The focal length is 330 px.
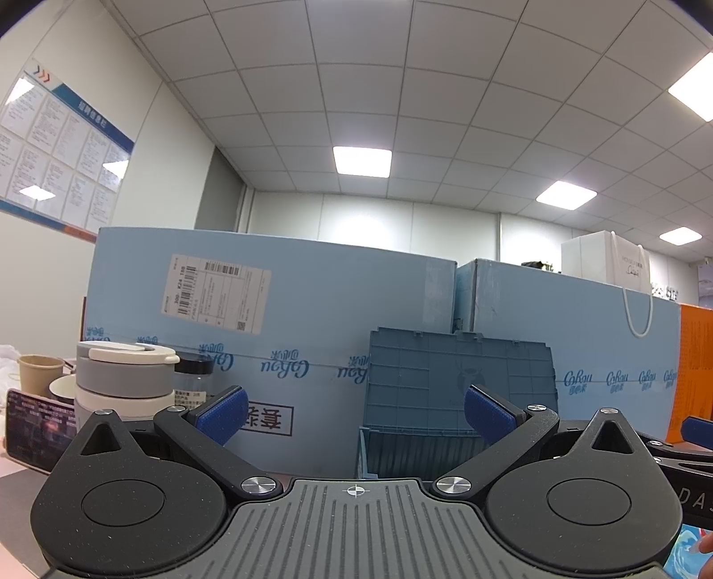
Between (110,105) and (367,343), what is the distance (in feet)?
7.663

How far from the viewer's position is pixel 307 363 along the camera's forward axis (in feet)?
1.190

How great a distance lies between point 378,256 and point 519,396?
217 millimetres

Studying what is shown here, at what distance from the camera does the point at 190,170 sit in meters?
2.639

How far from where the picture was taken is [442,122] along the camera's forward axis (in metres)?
2.363

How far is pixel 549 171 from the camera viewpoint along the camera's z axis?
2.746 m

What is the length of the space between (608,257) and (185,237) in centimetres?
59.2

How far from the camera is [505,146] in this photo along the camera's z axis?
253.1 cm

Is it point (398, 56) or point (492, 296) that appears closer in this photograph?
point (492, 296)

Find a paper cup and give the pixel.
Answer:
(39,374)

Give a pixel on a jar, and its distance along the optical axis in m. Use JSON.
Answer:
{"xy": [192, 379], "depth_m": 0.283}

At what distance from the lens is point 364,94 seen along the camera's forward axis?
2137 millimetres

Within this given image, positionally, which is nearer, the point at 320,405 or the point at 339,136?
the point at 320,405

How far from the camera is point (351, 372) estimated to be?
0.367 metres

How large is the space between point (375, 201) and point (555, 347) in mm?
4056

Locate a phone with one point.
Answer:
[38, 428]

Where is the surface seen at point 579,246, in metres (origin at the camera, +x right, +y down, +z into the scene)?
(0.368, -0.102, 0.455)

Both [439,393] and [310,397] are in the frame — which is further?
[310,397]

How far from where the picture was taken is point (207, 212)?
3137 mm

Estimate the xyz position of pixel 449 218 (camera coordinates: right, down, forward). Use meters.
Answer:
(1.192, -1.150, 4.089)
